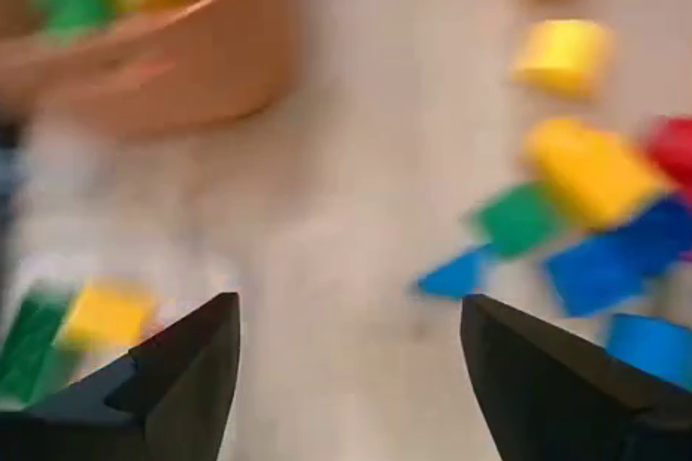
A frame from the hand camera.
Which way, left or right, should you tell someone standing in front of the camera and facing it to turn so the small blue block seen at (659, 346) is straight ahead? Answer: left
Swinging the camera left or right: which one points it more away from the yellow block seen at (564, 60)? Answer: left
